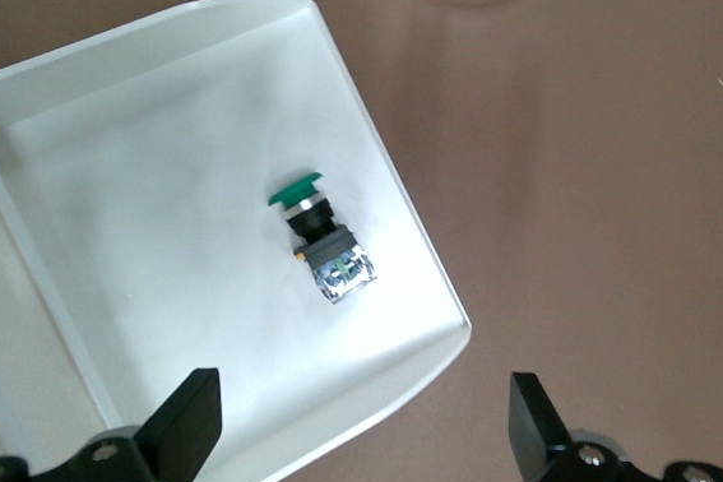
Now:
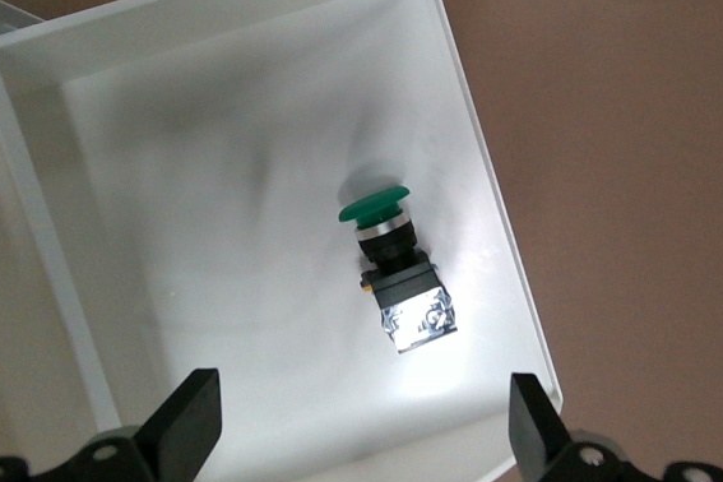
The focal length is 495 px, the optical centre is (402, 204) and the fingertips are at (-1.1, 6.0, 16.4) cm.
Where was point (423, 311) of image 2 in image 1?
[347, 267]
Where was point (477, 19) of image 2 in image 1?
[357, 41]
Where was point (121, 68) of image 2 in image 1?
[62, 107]
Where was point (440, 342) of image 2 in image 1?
[365, 290]
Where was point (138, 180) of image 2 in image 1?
[91, 200]
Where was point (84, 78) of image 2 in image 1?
[28, 119]
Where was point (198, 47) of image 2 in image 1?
[129, 84]
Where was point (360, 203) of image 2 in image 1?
[283, 190]
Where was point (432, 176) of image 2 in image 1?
[339, 163]
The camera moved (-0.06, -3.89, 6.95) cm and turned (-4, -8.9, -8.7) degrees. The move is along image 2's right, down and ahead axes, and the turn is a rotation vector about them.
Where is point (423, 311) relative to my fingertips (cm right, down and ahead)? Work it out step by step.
In image 1: (347, 267)
Lens distortion: small
With the camera's turn undone = (347, 267) rotated by (4, 8.9, 8.7) degrees = (418, 229)
Shift in y = 229 - 311 = -82 px
Pixels from centre = 229 - 204 = 25 px
Depth = (focal length * move down - pixels from centre * move ahead) / shift = (495 * (-3.89) - 25 * 6.95) / (-82) = (-1925.55 - 173.75) / (-82) = -2099.3 / (-82) = 25.6 cm
Right of the camera = (x - centre x) * depth / focal length = (423 - 402) * 25.6 / 495 = 1.1 cm
Down from the camera = (y - centre y) * depth / focal length = (311 - 204) * 25.6 / 495 = 5.5 cm
Offset = (right, down, depth) - fingertips = (1.1, 5.5, 25.6) - (-1.1, 6.0, 16.4) = (2.2, -0.5, 9.2) cm
Between the fingers? no
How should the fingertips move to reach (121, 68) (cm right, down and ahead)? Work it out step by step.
In image 1: (62, 107)
Lens distortion: small
With the camera's turn undone = (62, 107) rotated by (4, 8.9, 8.7) degrees = (179, 39)
Shift in x = 179 - 121 = 58 px
Pixels from centre = 179 - 402 = -223 px
Depth = (focal length * move right - pixels from centre * move ahead) / shift = (495 * (-0.06) - (-223) * 6.95) / 58 = (-29.7 - (-1549.85)) / 58 = 1520.15 / 58 = 26.2 cm
Right of the camera ~ -15.0 cm
Down from the camera ~ -7.3 cm
Offset = (right, down, depth) - fingertips = (-15.0, -7.3, 26.2) - (-1.1, 6.0, 16.4) = (-13.9, -13.3, 9.8) cm
Between the fingers? no
